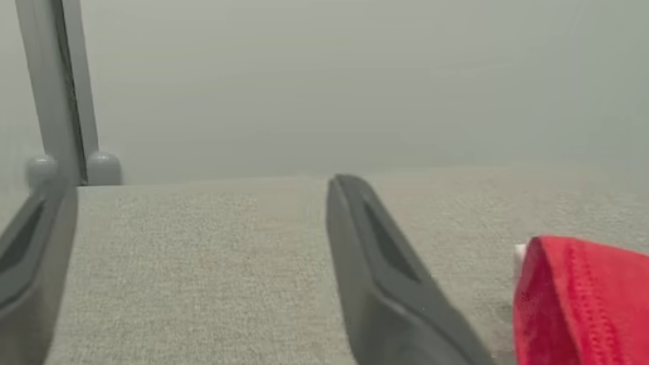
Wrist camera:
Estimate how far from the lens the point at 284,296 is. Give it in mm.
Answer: 286 millimetres
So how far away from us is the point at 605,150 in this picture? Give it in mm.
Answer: 808 millimetres
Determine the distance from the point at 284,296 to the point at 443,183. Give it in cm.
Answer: 16.0 centimetres
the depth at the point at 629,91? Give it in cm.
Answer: 77.3 centimetres
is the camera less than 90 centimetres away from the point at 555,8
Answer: yep
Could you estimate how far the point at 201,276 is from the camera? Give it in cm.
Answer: 29.5 centimetres
